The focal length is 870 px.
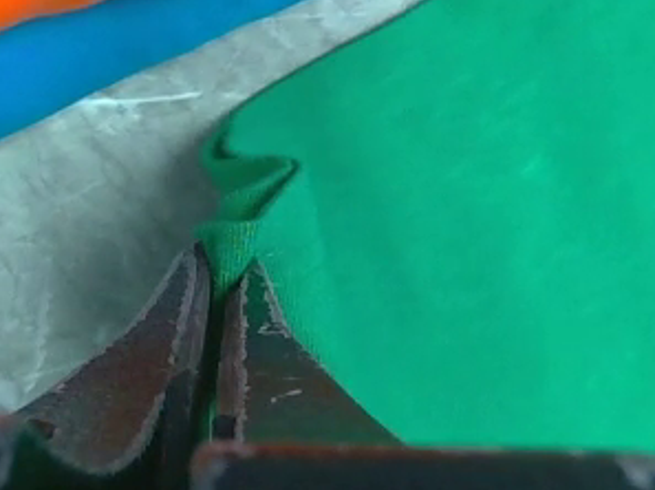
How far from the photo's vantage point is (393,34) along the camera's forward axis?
0.230 m

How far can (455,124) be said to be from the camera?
24.0 centimetres

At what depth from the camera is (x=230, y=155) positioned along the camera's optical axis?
0.715 ft

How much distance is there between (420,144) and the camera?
0.236m

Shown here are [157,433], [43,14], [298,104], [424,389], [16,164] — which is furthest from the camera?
[424,389]

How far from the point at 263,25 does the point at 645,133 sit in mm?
126

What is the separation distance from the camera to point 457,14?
236mm

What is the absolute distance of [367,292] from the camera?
9.37 inches

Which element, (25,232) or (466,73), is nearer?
(25,232)

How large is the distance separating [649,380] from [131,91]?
0.184 metres

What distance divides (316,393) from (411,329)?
15.9 cm

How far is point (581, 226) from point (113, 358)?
0.195m

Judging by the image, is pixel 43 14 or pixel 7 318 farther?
pixel 7 318

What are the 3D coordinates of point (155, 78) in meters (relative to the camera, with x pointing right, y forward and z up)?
(-0.042, 0.208, 0.041)

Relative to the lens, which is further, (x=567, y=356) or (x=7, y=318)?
(x=567, y=356)

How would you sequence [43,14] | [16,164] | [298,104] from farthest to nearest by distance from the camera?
[298,104], [16,164], [43,14]

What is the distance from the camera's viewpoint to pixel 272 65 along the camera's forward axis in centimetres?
22.0

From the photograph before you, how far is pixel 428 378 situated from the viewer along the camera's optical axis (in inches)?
9.89

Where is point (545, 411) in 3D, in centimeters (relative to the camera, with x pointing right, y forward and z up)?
(6.5, 26.9, -4.9)

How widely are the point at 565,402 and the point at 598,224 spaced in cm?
5.5

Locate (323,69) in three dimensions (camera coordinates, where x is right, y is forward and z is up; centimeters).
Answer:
(-0.1, 22.4, 4.6)

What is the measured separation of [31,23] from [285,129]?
7.7 centimetres

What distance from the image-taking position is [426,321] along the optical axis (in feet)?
0.811
